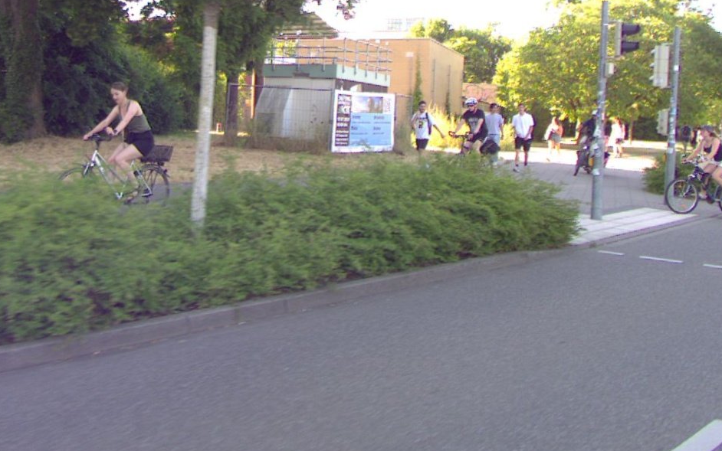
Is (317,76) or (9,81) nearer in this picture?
(9,81)

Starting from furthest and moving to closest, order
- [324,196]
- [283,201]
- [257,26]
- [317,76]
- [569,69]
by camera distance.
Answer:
[569,69] > [317,76] > [257,26] > [324,196] > [283,201]

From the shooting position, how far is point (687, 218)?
1419 cm

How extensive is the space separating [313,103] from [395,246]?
16.6 meters

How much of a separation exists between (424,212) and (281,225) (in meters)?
1.69

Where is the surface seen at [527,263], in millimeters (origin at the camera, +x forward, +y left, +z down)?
(9000, -1772, 371)

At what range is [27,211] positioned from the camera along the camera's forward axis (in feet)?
14.2

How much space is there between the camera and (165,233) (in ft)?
20.6

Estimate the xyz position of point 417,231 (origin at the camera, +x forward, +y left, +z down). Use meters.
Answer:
(7.90, -0.53, 0.05)

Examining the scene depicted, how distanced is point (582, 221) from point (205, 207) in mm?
7577

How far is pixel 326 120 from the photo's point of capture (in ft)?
76.5

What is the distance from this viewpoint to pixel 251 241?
6.62 meters

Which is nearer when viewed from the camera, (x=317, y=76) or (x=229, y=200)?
(x=229, y=200)

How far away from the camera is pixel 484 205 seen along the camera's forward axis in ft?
28.7

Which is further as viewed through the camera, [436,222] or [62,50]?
[62,50]

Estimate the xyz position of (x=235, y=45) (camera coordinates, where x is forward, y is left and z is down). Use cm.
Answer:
(1701, 282, -394)

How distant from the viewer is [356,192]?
23.9ft

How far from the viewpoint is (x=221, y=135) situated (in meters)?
23.1

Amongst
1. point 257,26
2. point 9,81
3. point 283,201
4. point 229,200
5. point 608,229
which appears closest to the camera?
point 283,201

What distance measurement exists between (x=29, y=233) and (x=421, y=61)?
137 feet

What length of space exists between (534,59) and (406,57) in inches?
315

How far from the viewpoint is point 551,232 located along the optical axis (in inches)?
394

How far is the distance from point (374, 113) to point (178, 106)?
9.13 meters
